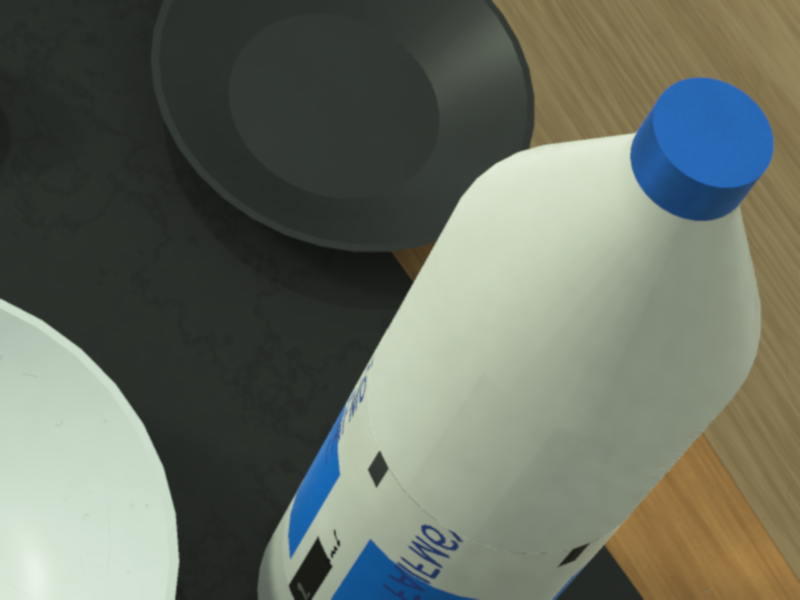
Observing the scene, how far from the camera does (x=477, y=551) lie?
0.672 m

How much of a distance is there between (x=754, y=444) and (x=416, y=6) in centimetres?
82.0

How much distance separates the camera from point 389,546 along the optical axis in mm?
695

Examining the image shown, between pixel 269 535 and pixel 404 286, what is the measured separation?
0.115 meters

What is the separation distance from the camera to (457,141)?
90.9cm

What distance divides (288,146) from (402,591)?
0.778ft

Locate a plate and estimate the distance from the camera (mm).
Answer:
[343, 109], 907 mm

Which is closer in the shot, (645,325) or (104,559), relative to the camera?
(645,325)

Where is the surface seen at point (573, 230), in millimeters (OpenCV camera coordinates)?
(42, -17, 582)

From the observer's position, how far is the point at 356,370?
86.1 cm

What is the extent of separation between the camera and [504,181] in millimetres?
615

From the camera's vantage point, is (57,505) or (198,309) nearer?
(57,505)

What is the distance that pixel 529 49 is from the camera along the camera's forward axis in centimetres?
179.2

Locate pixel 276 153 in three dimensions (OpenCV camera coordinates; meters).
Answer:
(-0.046, -0.055, 0.891)

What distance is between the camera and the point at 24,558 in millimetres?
789

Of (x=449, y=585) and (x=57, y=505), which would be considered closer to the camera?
(x=449, y=585)

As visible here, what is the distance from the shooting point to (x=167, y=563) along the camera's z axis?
0.751m

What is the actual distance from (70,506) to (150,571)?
44mm
